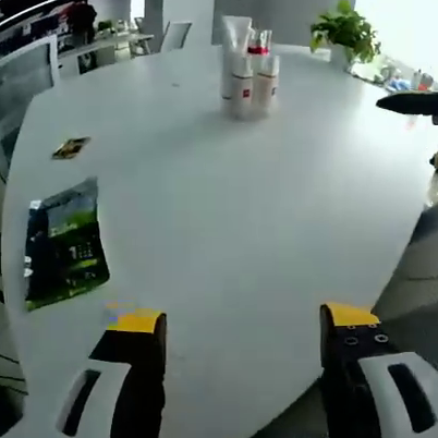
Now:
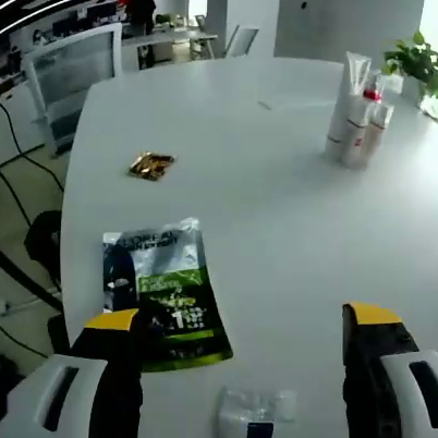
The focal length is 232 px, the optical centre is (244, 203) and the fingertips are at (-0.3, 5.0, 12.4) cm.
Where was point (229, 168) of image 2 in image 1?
[132, 137]
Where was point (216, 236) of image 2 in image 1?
[115, 192]
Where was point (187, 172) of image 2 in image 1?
[98, 147]
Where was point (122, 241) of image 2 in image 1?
[43, 205]
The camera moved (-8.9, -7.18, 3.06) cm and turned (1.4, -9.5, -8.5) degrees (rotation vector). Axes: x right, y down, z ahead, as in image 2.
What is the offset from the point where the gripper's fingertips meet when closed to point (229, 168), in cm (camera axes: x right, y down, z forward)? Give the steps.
In image 1: (132, 137)
Lens distortion: too large to triangulate
Depth ≈ 33.8 cm
Right of the camera = (x - centre x) × depth / focal length = (229 - 244) × 33.8 / 232 = -2.2 cm
Down from the camera = (y - centre y) × depth / focal length = (168 - 203) × 33.8 / 232 = -5.1 cm
Offset = (right, down, depth) - fingertips = (-2.2, -5.1, 33.8) - (-0.3, 5.0, 12.4) = (-1.9, -10.1, 21.4) cm
Between the fingers? no
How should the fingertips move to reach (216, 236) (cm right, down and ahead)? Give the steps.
In image 1: (115, 192)
Lens distortion: too large to triangulate
Depth ≈ 25.3 cm
Right of the camera = (x - centre x) × depth / focal length = (216 - 244) × 25.3 / 232 = -3.1 cm
Down from the camera = (y - centre y) × depth / focal length = (236 - 203) × 25.3 / 232 = 3.6 cm
Offset = (right, down, depth) - fingertips = (-3.1, 3.6, 25.3) - (-0.3, 5.0, 12.4) = (-2.8, -1.4, 12.9) cm
Between the fingers? no
